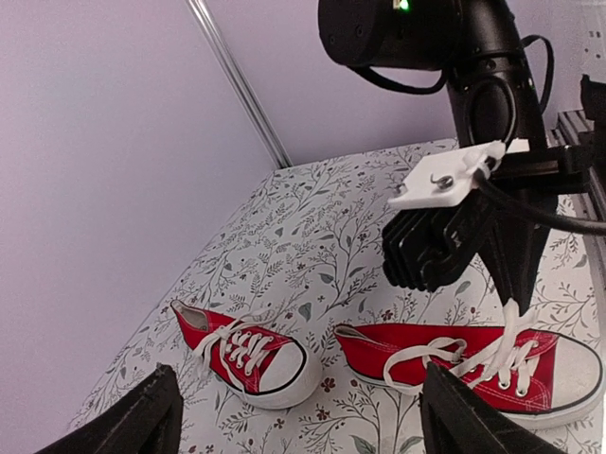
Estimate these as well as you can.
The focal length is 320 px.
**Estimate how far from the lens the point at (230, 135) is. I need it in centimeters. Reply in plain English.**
The range from the camera to the point at (230, 135) is 79.8 centimeters.

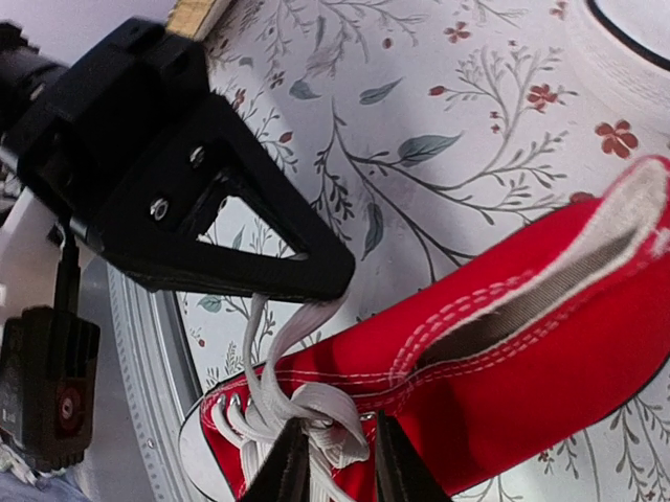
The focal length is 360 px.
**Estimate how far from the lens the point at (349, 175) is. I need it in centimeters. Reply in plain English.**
The range from the camera to the point at (349, 175) is 17.8 centimeters.

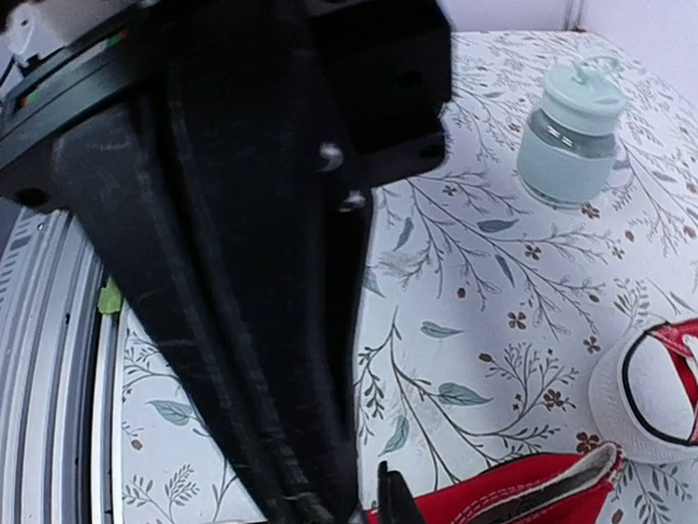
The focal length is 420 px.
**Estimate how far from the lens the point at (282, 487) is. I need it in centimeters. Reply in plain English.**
The range from the camera to the point at (282, 487) is 6.3 centimeters.

